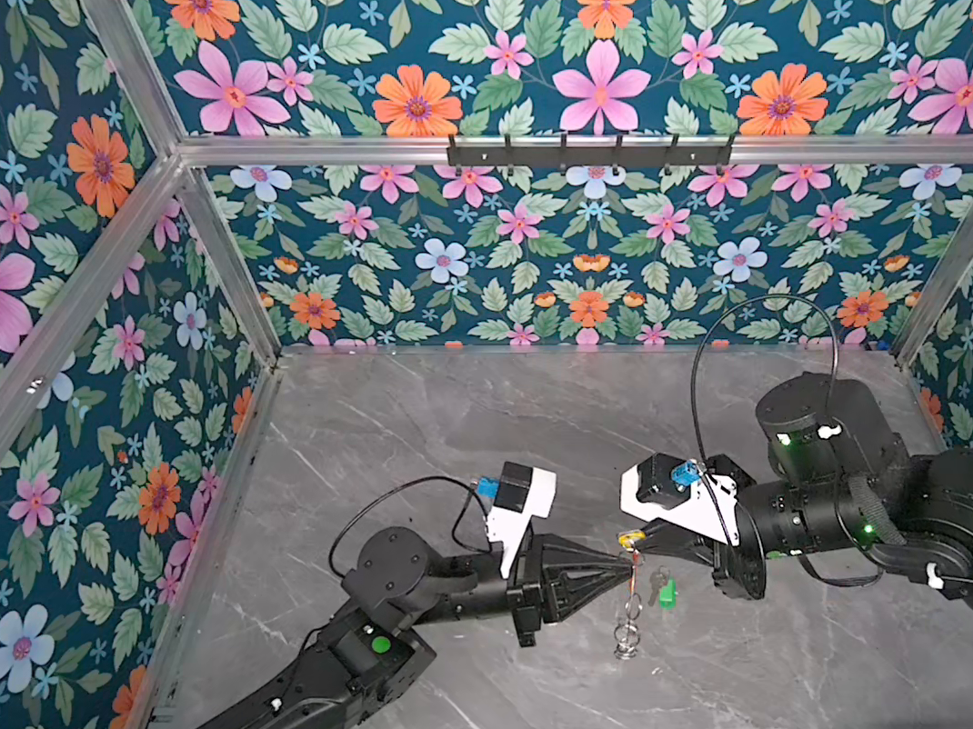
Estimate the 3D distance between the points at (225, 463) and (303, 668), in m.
0.71
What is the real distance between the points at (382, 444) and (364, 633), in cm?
56.3
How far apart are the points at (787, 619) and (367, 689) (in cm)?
61.1
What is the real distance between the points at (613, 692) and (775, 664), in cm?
21.9
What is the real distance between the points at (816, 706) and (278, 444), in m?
0.89
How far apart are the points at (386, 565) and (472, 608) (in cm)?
9.4
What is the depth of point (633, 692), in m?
0.85
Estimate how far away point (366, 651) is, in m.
0.56
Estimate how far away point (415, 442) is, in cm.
110.6
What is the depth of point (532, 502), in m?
0.54
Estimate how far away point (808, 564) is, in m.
0.53
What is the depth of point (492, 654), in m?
0.88
